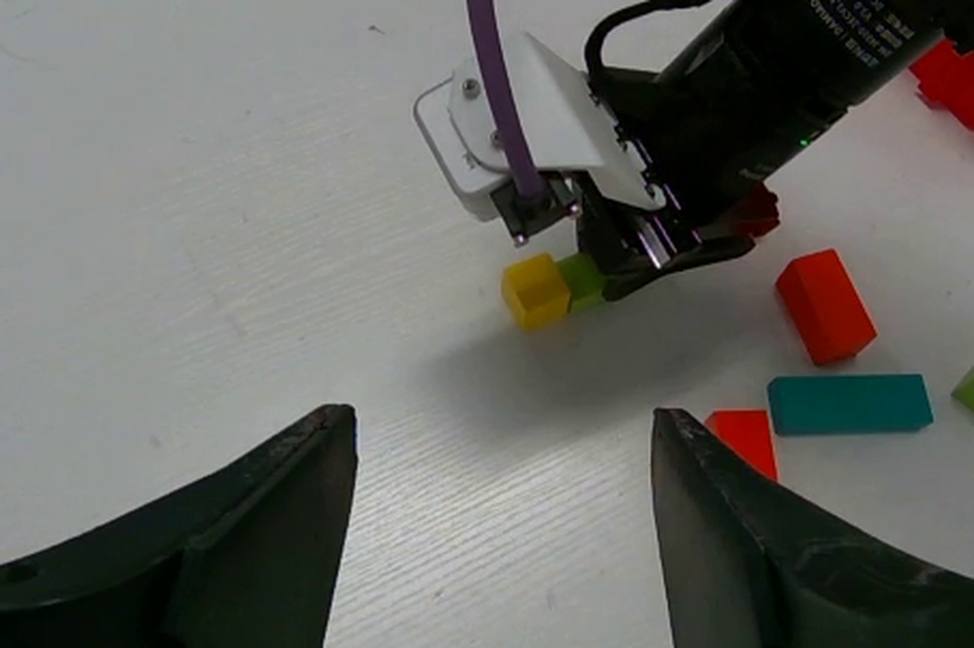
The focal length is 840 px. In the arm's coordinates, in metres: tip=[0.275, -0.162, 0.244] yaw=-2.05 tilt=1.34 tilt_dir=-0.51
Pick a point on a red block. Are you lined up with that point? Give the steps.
Red block: pixel (818, 296)
Where the gripper would land if lowered vertically: (459, 606)
Offset right in the image ≈ 0.168 m
Offset up in the image ≈ 0.145 m
Image right, in the arm's axes = (cos(yaw), sin(yaw)) = (cos(-2.05), sin(-2.05)) = (-0.461, -0.887)
Image up, in the arm's axes = (-sin(yaw), cos(yaw)) = (0.887, -0.461)
Move = offset right × image right + offset up × image up = 0.168 × (-0.461, -0.887) + 0.145 × (0.887, -0.461) = (0.051, -0.216) m
Target = tip + move = (0.275, -0.162) + (0.051, -0.216) = (0.326, -0.378) m
Length of the move = √(0.051² + (-0.216)²) = 0.222 m
Lined up (within 0.02 m)? 0.222 ≥ 0.02, so no
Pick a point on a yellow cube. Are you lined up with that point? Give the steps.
Yellow cube: pixel (534, 285)
Where the gripper would land if lowered vertically: (459, 606)
Offset right in the image ≈ 0.028 m
Offset up in the image ≈ 0.143 m
Image right, in the arm's axes = (cos(yaw), sin(yaw)) = (cos(-2.05), sin(-2.05)) = (-0.461, -0.887)
Image up, in the arm's axes = (-sin(yaw), cos(yaw)) = (0.887, -0.461)
Move = offset right × image right + offset up × image up = 0.028 × (-0.461, -0.887) + 0.143 × (0.887, -0.461) = (0.114, -0.091) m
Target = tip + move = (0.275, -0.162) + (0.114, -0.091) = (0.389, -0.253) m
Length of the move = √(0.114² + (-0.091)²) = 0.146 m
Lined up (within 0.02 m)? 0.146 ≥ 0.02, so no
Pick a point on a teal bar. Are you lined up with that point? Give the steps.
Teal bar: pixel (810, 407)
Where the gripper would land if lowered vertically: (459, 606)
Offset right in the image ≈ 0.162 m
Offset up in the image ≈ 0.092 m
Image right, in the arm's axes = (cos(yaw), sin(yaw)) = (cos(-2.05), sin(-2.05)) = (-0.461, -0.887)
Image up, in the arm's axes = (-sin(yaw), cos(yaw)) = (0.887, -0.461)
Move = offset right × image right + offset up × image up = 0.162 × (-0.461, -0.887) + 0.092 × (0.887, -0.461) = (0.007, -0.186) m
Target = tip + move = (0.275, -0.162) + (0.007, -0.186) = (0.282, -0.348) m
Length of the move = √(0.007² + (-0.186)²) = 0.186 m
Lined up (within 0.02 m)? 0.186 ≥ 0.02, so no
